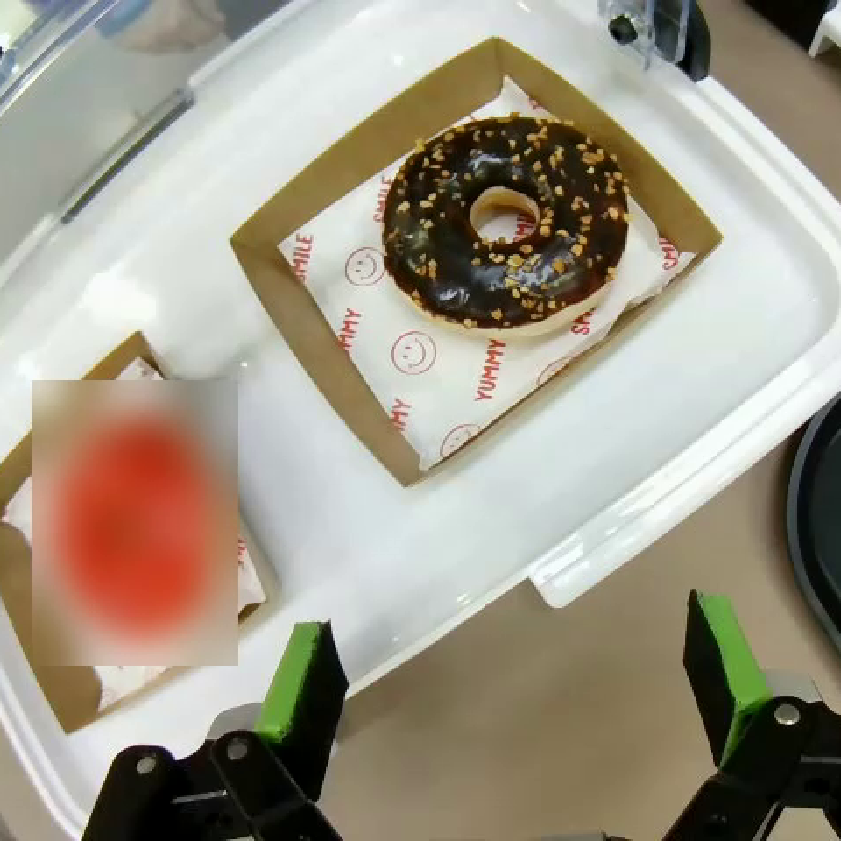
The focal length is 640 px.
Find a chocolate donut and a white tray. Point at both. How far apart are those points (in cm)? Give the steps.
Chocolate donut: at (533, 165), depth ≈ 21.8 cm
White tray: at (770, 328), depth ≈ 22.1 cm
Gap in the image plane ≈ 10.8 cm
Depth gap = 22.1 - 21.8 = 0.3 cm
Straight-line distance = √(gap in the image plane² + depth gap²) = √(10.8² + 0.3²) = 10.8 cm
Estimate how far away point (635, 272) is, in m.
0.23
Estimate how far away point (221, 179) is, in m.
0.29
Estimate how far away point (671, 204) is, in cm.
22.1
